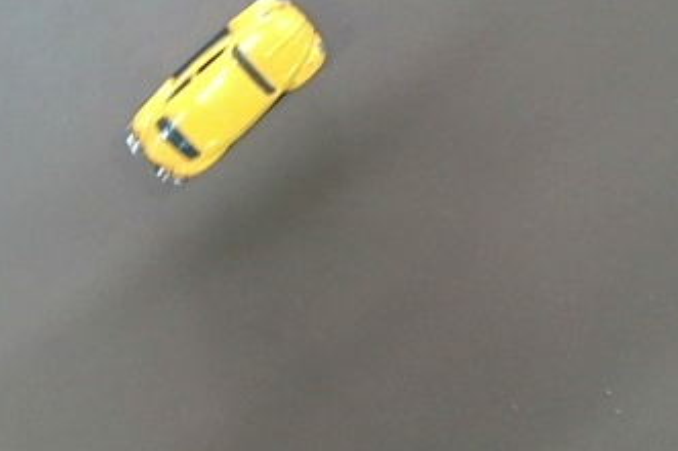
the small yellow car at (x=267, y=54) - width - 4.6 centimeters.
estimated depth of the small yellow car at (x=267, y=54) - 38.9 centimeters.
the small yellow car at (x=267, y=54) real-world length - 10.7 centimeters.
